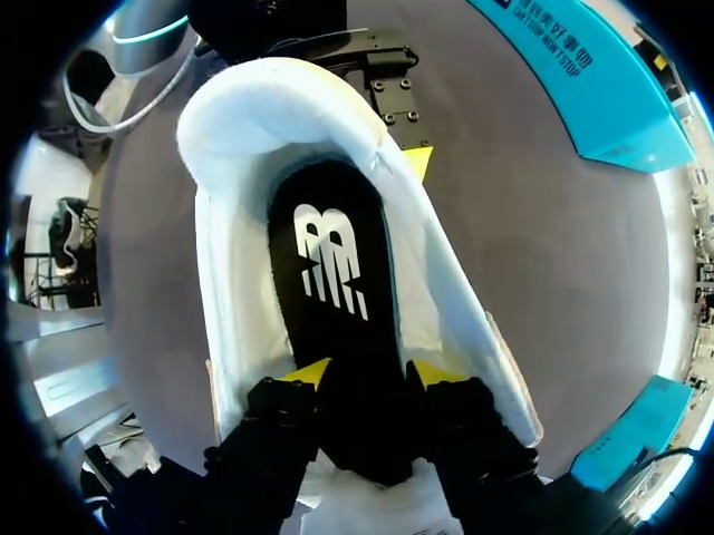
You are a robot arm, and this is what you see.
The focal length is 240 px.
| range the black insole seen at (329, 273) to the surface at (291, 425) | 6.8cm |
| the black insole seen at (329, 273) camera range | 10.8cm |
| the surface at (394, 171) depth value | 6.4cm |
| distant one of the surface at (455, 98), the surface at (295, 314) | the surface at (455, 98) |
